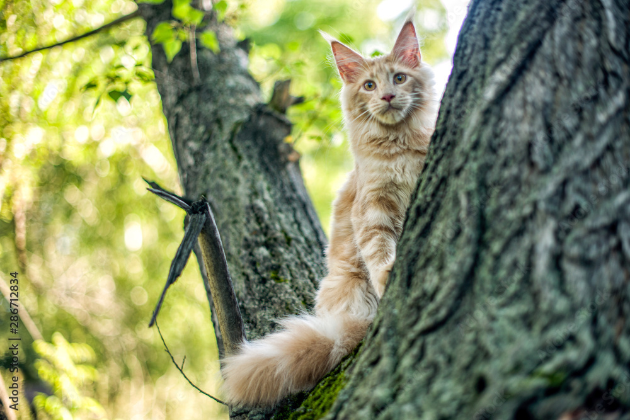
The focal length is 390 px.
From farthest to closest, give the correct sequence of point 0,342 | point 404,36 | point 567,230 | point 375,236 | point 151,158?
point 151,158 > point 0,342 > point 404,36 > point 375,236 > point 567,230

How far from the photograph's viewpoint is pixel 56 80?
11.5 ft

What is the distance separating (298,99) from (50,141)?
254 cm

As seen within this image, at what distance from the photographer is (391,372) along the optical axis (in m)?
0.90

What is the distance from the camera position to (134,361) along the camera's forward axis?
493 centimetres

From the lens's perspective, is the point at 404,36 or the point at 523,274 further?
the point at 404,36

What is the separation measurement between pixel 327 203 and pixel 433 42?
249 cm

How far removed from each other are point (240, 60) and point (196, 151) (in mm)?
892

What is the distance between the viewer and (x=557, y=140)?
80 cm

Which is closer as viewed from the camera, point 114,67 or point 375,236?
point 375,236

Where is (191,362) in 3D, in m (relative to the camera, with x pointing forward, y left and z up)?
(4.97, 1.57, -1.94)

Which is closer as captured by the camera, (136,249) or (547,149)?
(547,149)

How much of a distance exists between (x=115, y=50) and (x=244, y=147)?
151cm

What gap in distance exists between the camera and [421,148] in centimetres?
208

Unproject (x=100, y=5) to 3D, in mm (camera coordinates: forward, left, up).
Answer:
(3621, 1983, 1893)

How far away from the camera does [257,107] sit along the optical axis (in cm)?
262

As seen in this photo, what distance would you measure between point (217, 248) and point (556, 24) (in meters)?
1.17

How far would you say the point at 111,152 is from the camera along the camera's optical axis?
14.0 feet

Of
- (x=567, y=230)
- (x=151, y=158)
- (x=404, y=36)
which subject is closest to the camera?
(x=567, y=230)

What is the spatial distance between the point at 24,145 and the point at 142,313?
2.41 m

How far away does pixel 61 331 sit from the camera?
4.29 meters

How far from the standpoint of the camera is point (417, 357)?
2.82 feet

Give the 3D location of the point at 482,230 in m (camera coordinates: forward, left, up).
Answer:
(0.86, -0.37, -0.05)
